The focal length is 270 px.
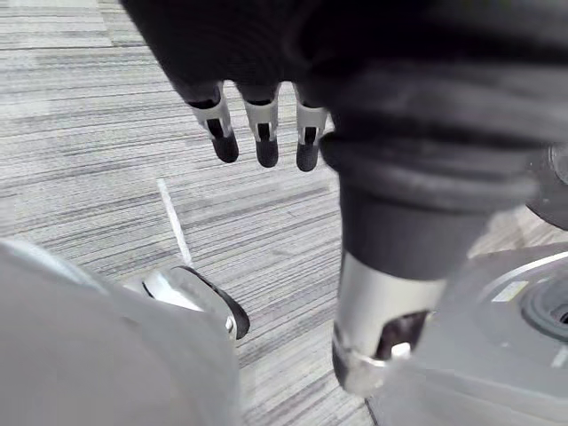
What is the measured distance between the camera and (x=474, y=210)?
6.3 cm

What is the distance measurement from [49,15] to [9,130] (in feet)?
0.920

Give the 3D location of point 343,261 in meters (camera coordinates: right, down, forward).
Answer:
(0.015, 0.011, 0.075)

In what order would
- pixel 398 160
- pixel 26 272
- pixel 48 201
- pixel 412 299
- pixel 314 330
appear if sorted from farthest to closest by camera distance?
pixel 314 330 → pixel 48 201 → pixel 26 272 → pixel 412 299 → pixel 398 160

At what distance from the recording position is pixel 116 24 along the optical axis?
1.984 ft

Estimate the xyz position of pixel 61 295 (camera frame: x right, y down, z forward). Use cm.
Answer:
(-13.0, 4.2, 15.3)

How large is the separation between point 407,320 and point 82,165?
2.005 ft

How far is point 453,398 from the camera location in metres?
0.381

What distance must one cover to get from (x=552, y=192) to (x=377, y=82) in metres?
0.803

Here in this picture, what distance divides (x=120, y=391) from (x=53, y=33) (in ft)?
2.416

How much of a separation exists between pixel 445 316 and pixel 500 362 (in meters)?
0.177

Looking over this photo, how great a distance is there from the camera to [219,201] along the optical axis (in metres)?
0.593

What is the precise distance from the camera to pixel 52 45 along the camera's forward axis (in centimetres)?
53.7

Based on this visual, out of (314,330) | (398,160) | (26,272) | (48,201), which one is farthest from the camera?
(314,330)

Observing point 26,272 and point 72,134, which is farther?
point 72,134

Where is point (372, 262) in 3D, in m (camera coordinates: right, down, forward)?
(0.024, 0.012, 0.078)

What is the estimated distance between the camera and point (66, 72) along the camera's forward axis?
0.534 metres

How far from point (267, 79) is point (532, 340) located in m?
0.487

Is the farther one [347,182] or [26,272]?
[26,272]

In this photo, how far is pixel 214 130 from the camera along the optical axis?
13.9cm

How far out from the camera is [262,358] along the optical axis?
538 mm

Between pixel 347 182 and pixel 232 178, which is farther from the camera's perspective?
pixel 232 178

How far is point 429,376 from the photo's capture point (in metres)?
0.411
